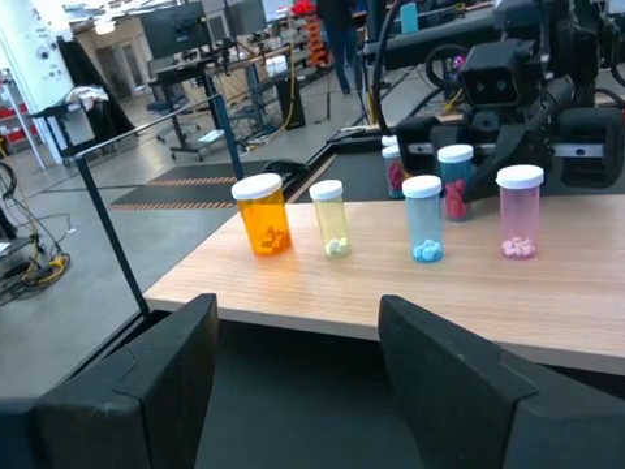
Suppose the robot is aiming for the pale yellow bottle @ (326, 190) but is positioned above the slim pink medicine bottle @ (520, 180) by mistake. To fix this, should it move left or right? Left.
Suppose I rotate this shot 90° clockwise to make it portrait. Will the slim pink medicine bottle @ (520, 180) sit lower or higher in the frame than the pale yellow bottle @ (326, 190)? Lower.
